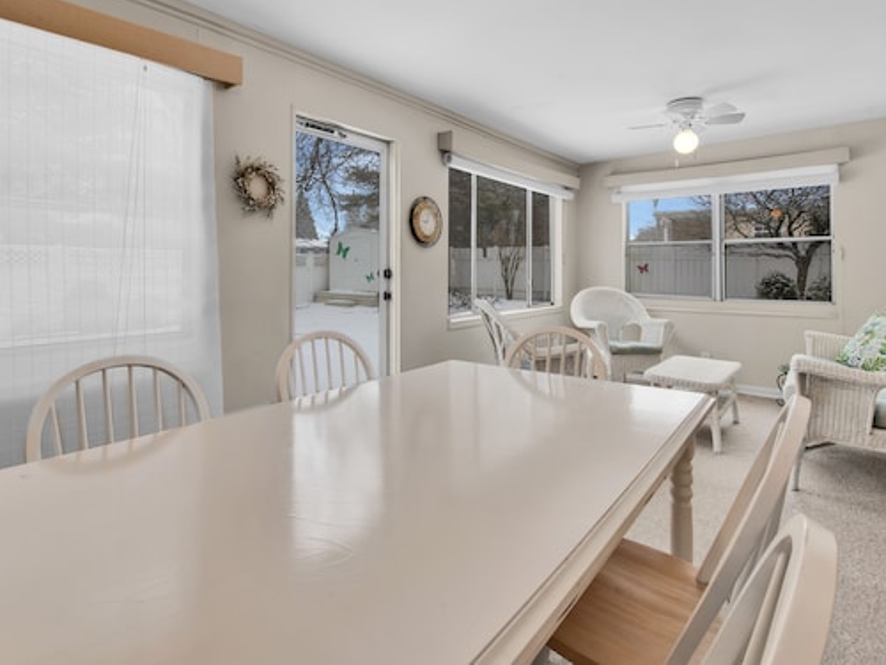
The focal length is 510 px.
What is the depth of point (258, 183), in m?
2.577
